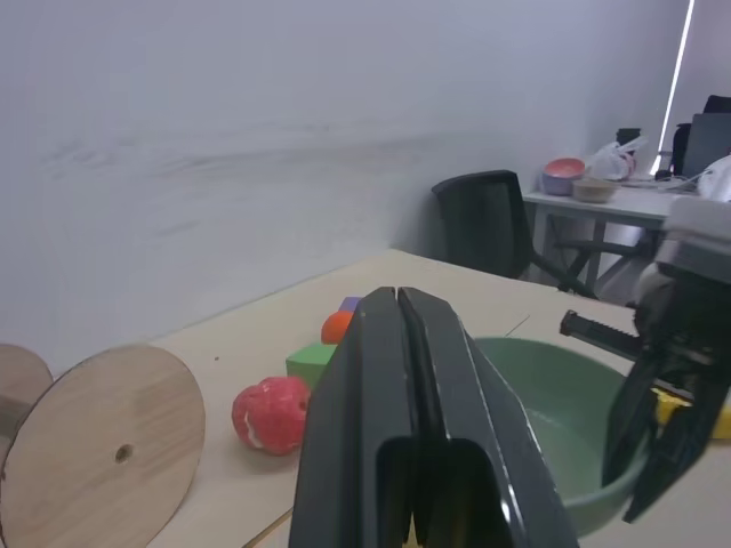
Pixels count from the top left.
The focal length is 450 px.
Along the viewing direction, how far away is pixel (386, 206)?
0.949 m
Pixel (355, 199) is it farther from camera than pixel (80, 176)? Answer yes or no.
Yes
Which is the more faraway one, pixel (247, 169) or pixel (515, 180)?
Pixel (515, 180)
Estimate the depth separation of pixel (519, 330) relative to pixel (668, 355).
0.455 m
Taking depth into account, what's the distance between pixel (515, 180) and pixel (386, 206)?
0.476 m
